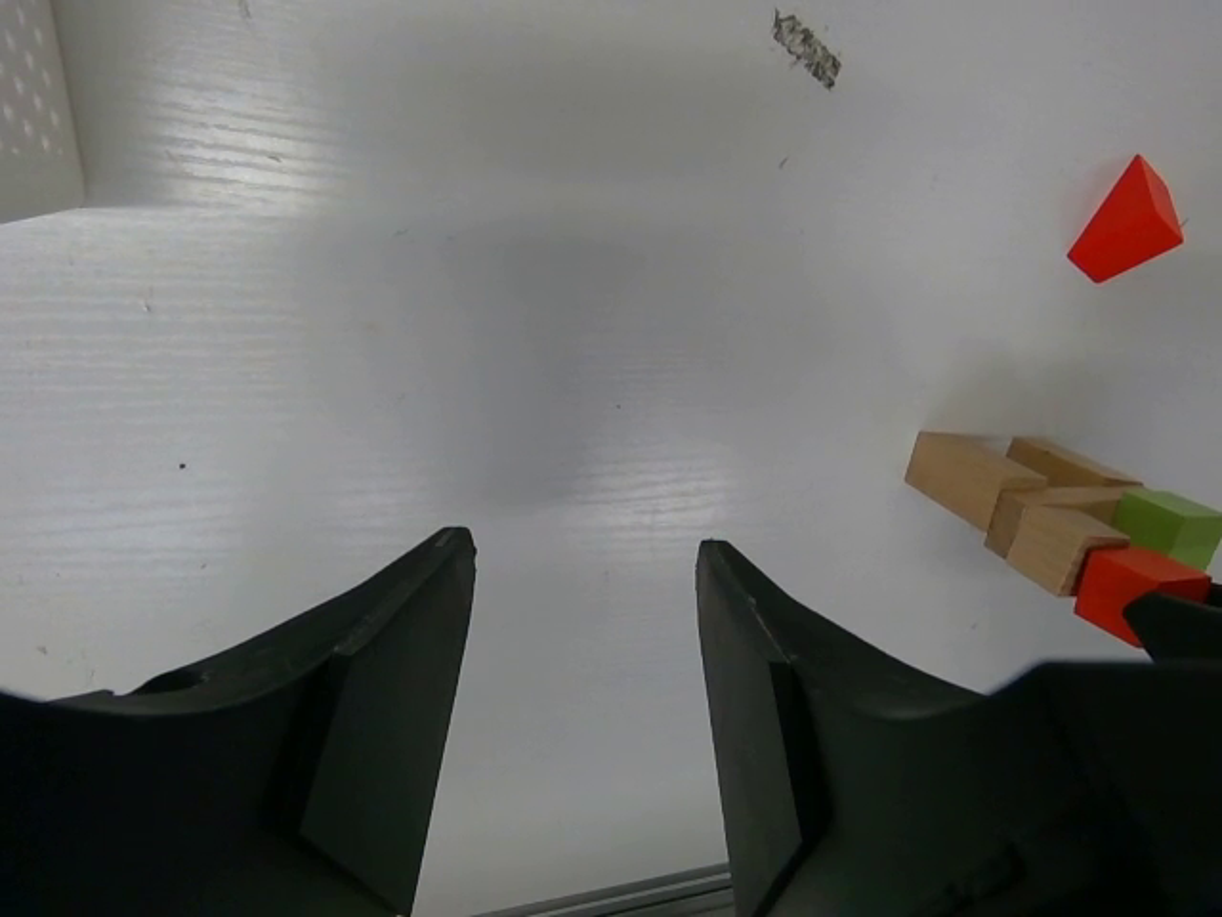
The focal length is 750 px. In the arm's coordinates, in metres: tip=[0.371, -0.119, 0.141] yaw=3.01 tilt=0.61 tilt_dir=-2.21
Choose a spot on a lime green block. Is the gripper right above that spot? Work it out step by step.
Lime green block: pixel (1165, 524)
Where the gripper would land: (480, 390)
Gap right in the image: about 0.237 m
Gap up in the image: about -0.048 m
Image right, in the arm's axes = (cos(yaw), sin(yaw)) = (cos(3.01), sin(3.01)) = (-0.991, 0.131)
Image up, in the arm's axes = (-sin(yaw), cos(yaw)) = (-0.131, -0.991)
Move = gap right * image right + gap up * image up = 0.237 * (-0.991, 0.131) + (-0.048) * (-0.131, -0.991) = (-0.229, 0.079) m
Goal = tip + move = (0.371, -0.119) + (-0.229, 0.079) = (0.142, -0.040) m
Length of the move = sqrt((-0.229)^2 + 0.079^2) = 0.242 m
Lined up (within 0.02 m)? 0.242 >= 0.02, so no
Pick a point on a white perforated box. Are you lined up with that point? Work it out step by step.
White perforated box: pixel (41, 161)
Where the gripper would land: (480, 390)
Gap right in the image: about -0.108 m
Gap up in the image: about 0.074 m
Image right, in the arm's axes = (cos(yaw), sin(yaw)) = (cos(3.01), sin(3.01)) = (-0.991, 0.131)
Image up, in the arm's axes = (-sin(yaw), cos(yaw)) = (-0.131, -0.991)
Move = gap right * image right + gap up * image up = -0.108 * (-0.991, 0.131) + 0.074 * (-0.131, -0.991) = (0.097, -0.087) m
Goal = tip + move = (0.371, -0.119) + (0.097, -0.087) = (0.468, -0.206) m
Length of the move = sqrt(0.097^2 + (-0.087)^2) = 0.130 m
Lined up (within 0.02 m)? 0.130 >= 0.02, so no
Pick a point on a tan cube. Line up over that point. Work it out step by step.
Tan cube: pixel (1066, 469)
Where the gripper would land: (480, 390)
Gap right in the image: about 0.245 m
Gap up in the image: about -0.046 m
Image right, in the arm's axes = (cos(yaw), sin(yaw)) = (cos(3.01), sin(3.01)) = (-0.991, 0.131)
Image up, in the arm's axes = (-sin(yaw), cos(yaw)) = (-0.131, -0.991)
Move = gap right * image right + gap up * image up = 0.245 * (-0.991, 0.131) + (-0.046) * (-0.131, -0.991) = (-0.237, 0.078) m
Goal = tip + move = (0.371, -0.119) + (-0.237, 0.078) = (0.134, -0.041) m
Length of the move = sqrt((-0.237)^2 + 0.078^2) = 0.250 m
Lined up before the move (within 0.02 m)? 0.250 >= 0.02, so no
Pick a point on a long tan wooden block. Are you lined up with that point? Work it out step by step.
Long tan wooden block: pixel (957, 469)
Where the gripper would land: (480, 390)
Gap right in the image: about 0.190 m
Gap up in the image: about -0.041 m
Image right, in the arm's axes = (cos(yaw), sin(yaw)) = (cos(3.01), sin(3.01)) = (-0.991, 0.131)
Image up, in the arm's axes = (-sin(yaw), cos(yaw)) = (-0.131, -0.991)
Move = gap right * image right + gap up * image up = 0.190 * (-0.991, 0.131) + (-0.041) * (-0.131, -0.991) = (-0.183, 0.066) m
Goal = tip + move = (0.371, -0.119) + (-0.183, 0.066) = (0.188, -0.053) m
Length of the move = sqrt((-0.183)^2 + 0.066^2) = 0.195 m
Lined up (within 0.02 m)? 0.195 >= 0.02, so no
